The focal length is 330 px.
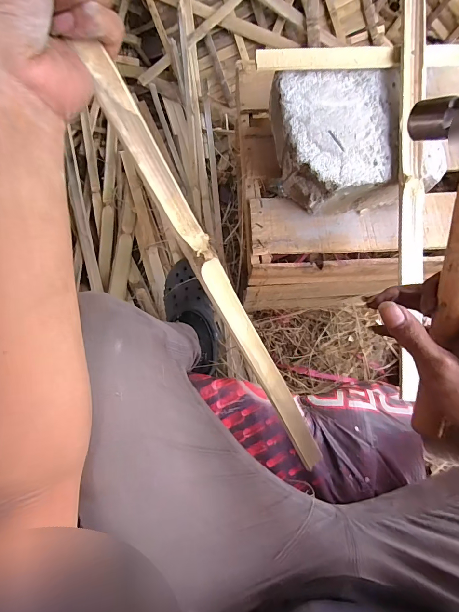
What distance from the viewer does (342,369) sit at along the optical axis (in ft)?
2.528

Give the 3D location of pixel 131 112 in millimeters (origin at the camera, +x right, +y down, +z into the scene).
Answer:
(-60, -120, 203)

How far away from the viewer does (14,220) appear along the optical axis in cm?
17.0

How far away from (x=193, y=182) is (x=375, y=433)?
2.189ft

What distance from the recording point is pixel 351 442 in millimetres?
506

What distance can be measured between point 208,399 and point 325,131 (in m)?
0.403

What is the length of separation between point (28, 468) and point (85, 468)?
7.0cm

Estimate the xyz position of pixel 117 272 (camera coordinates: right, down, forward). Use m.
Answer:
(-0.269, -0.082, 0.792)

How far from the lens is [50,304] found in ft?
0.638

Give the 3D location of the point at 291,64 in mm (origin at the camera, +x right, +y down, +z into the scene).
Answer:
(80, -311, 424)

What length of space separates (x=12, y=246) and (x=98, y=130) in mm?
853

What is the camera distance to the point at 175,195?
0.223m

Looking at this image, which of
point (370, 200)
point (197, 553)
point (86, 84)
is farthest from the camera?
point (370, 200)

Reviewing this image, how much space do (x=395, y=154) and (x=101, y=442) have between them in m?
0.451

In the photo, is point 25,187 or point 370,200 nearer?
point 25,187

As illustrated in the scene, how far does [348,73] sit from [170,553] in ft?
1.938

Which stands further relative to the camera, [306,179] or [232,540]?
[306,179]

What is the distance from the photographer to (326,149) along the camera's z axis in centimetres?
41.3

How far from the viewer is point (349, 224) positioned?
49.2 centimetres

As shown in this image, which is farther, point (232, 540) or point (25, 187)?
point (232, 540)

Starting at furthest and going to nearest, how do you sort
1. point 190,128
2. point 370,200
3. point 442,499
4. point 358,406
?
point 190,128, point 358,406, point 370,200, point 442,499

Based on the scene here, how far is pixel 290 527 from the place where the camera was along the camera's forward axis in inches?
14.09

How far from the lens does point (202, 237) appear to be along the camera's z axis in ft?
0.766
